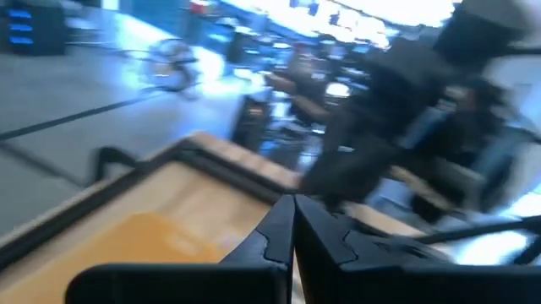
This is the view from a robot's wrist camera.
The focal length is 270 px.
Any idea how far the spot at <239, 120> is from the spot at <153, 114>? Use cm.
87.0

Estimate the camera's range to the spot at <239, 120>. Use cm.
257.6

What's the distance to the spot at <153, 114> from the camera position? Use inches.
105.5

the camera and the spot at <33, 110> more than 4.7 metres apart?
No.

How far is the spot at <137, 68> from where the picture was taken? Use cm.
355.9

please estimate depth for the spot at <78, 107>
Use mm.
2326

